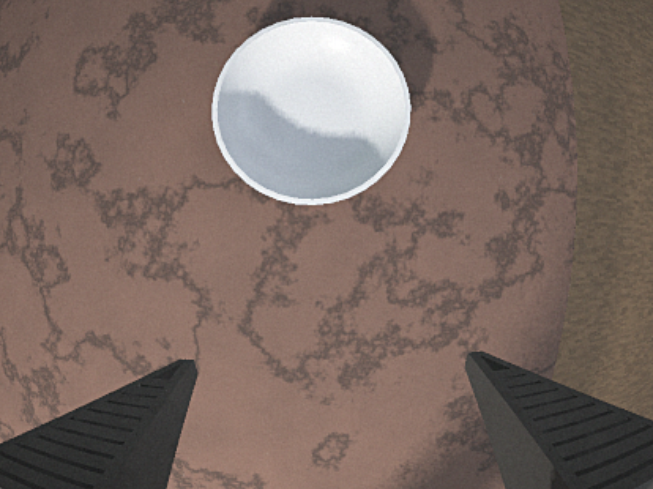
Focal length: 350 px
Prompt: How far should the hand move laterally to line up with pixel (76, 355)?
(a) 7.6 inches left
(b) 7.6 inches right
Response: (a)

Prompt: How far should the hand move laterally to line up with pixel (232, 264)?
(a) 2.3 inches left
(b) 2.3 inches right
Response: (a)

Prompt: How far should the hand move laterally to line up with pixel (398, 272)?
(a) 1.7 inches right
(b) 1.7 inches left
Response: (a)

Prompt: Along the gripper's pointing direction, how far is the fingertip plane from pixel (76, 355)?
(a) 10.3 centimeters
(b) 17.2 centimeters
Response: (a)

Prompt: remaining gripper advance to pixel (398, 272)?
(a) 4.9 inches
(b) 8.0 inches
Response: (a)

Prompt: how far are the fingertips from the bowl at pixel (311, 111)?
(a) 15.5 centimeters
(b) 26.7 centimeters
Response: (a)

